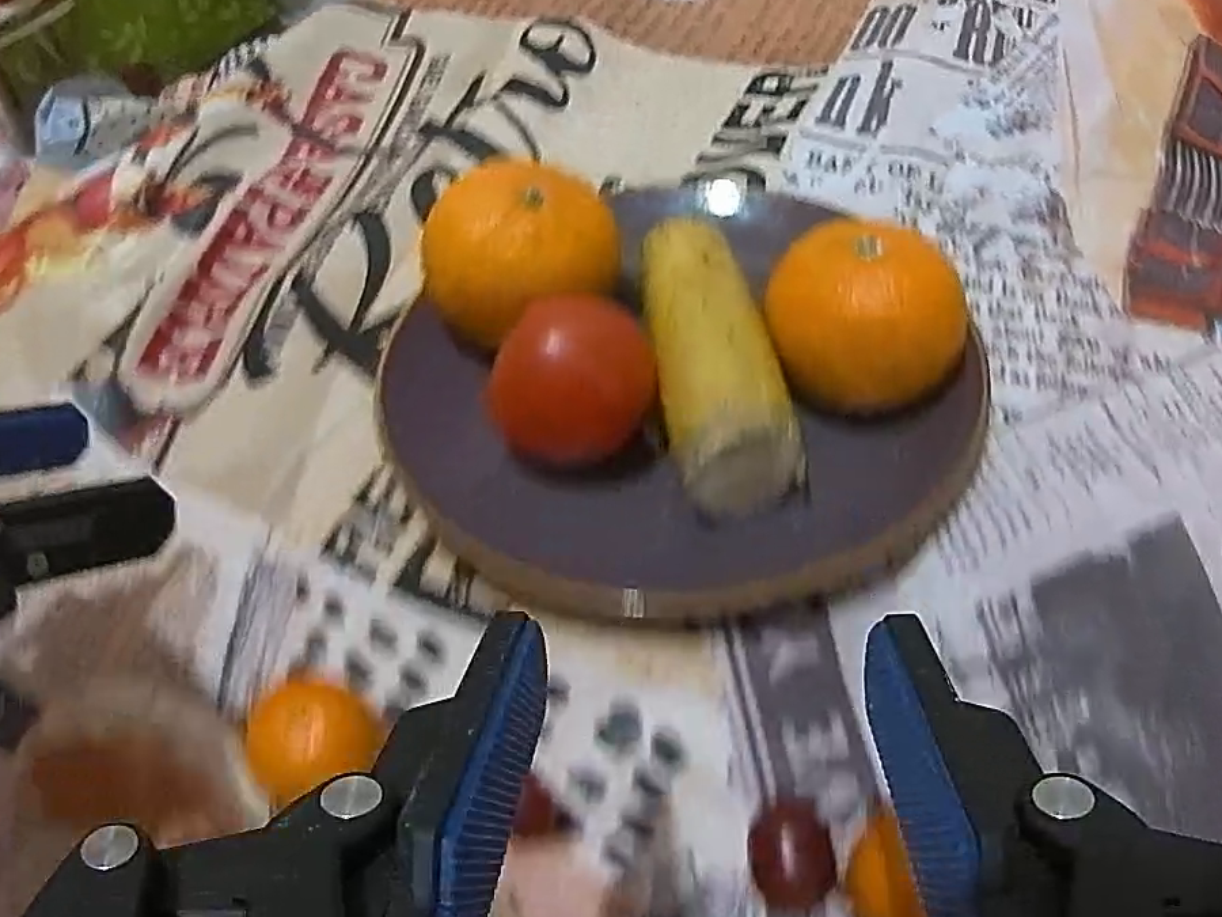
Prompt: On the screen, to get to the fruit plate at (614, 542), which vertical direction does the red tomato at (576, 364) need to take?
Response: Down

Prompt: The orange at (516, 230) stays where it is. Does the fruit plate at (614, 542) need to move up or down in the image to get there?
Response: Up

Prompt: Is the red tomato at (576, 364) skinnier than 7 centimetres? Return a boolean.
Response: True

